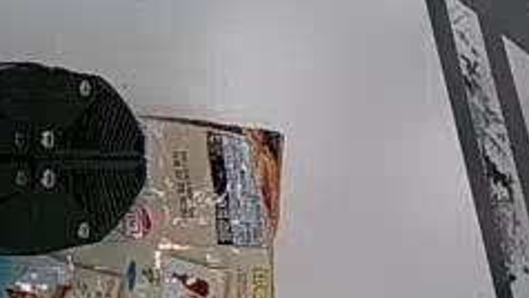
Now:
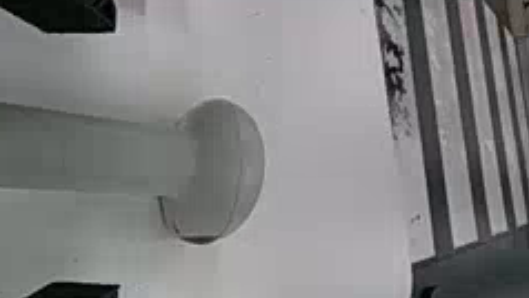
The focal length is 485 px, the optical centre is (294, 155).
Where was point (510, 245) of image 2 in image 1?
out of view
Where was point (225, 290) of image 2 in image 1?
out of view
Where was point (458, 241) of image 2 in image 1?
out of view
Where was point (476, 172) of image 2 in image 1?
out of view
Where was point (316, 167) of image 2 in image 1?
out of view
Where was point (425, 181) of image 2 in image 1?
out of view
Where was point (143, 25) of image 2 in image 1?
out of view
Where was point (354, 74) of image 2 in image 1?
out of view
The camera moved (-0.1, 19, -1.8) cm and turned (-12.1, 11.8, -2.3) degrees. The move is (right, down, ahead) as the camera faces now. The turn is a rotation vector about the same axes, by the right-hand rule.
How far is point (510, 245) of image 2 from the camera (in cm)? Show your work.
Same point in image 1: out of view, so can't triangulate
Estimated depth ≈ 416.4 cm
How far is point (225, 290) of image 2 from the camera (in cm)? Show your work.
Same point in image 1: out of view, so can't triangulate
Estimated depth ≈ 29.6 cm
